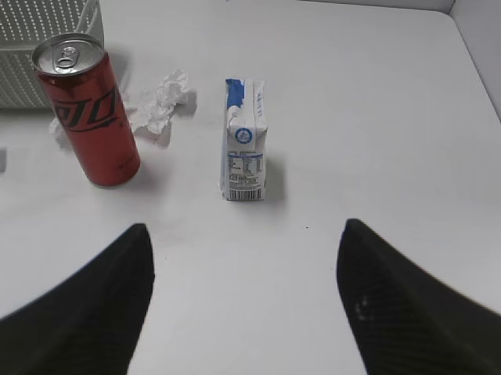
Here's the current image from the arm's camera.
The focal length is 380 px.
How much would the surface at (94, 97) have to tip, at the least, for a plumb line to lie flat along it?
About 1°

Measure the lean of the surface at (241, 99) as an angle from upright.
About 78°

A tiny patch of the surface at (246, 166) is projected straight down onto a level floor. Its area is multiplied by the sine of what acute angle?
About 0°

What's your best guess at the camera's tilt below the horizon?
About 53°

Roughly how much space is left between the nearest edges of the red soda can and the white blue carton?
About 88mm

